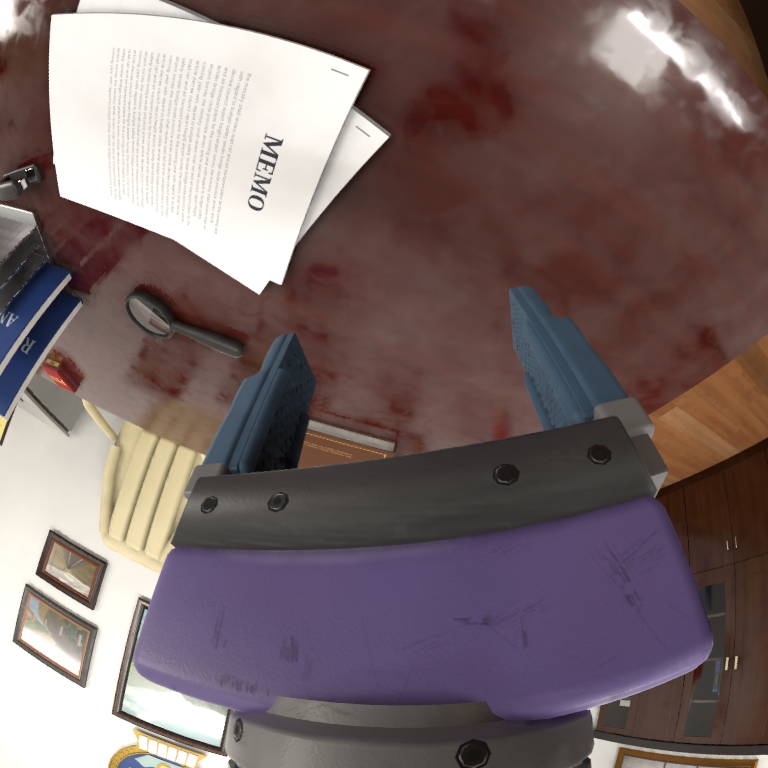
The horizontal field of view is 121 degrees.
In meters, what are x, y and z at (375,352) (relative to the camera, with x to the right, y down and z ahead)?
(-0.009, -0.035, 0.403)

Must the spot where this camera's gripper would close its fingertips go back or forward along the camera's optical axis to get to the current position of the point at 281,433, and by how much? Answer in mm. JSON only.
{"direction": "back", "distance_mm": 29}

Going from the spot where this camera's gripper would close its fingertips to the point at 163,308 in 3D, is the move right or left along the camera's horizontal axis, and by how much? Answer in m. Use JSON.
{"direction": "left", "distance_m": 0.287}

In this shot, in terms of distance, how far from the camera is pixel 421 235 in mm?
270

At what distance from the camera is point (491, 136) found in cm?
19.2

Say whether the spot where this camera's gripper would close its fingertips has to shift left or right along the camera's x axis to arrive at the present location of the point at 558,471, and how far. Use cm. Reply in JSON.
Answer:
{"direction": "right", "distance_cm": 2.1}

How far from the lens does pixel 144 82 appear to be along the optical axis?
0.162 meters

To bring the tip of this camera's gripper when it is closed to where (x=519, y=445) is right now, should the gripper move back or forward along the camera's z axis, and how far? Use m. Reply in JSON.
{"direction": "back", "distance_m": 0.089}

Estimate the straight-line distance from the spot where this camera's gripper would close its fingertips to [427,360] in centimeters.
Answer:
24.8

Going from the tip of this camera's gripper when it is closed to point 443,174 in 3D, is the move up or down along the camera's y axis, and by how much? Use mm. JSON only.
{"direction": "up", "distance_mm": 127}

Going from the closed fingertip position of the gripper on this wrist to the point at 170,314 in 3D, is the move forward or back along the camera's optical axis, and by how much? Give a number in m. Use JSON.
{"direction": "forward", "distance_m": 0.253}

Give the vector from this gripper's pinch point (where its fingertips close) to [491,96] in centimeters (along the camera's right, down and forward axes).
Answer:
(5.7, -15.8, 1.7)

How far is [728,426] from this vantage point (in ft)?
4.812

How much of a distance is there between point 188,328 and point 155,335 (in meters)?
0.077

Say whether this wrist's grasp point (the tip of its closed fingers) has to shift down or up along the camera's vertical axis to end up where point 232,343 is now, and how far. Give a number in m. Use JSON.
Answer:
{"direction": "up", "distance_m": 0.031}

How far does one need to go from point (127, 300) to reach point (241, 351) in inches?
6.97

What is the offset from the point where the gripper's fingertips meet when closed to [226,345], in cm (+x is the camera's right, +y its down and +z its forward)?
(-20.5, -2.8, 27.1)

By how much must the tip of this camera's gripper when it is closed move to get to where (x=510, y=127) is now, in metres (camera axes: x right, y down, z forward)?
(0.072, -0.145, 0.032)

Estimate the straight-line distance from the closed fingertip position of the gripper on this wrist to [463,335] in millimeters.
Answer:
215
